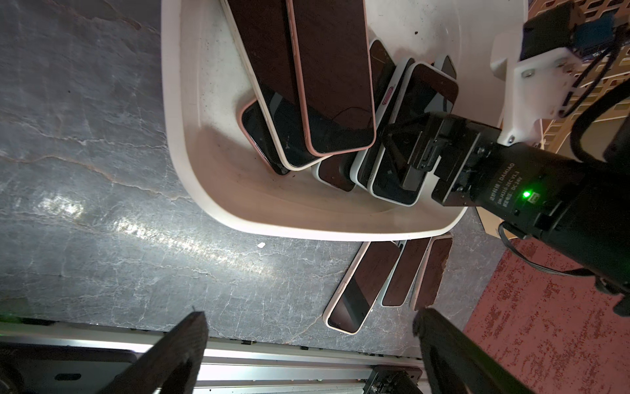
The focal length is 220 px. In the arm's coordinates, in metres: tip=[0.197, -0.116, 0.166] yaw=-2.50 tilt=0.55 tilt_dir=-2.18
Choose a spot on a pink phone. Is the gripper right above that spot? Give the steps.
Pink phone: pixel (326, 23)
Going straight down, the gripper lands at: (236, 205)
Gap right in the image ≈ 0.082 m
Gap up in the image ≈ 0.150 m
Image right, in the arm's axes = (cos(yaw), sin(yaw)) = (cos(-2.50), sin(-2.50)) = (-0.801, -0.598)
Image up, in the arm's axes = (-sin(yaw), cos(yaw)) = (0.598, -0.801)
Move = gap right * image right + gap up * image up = 0.082 * (-0.801, -0.598) + 0.150 * (0.598, -0.801) = (0.024, -0.169) m
Goal = tip + move = (0.197, -0.116) + (0.024, -0.169) = (0.221, -0.285) m
Distance to move = sqrt(0.024^2 + (-0.169)^2) = 0.171 m
Lined up (within 0.02 m)? 0.171 >= 0.02, so no
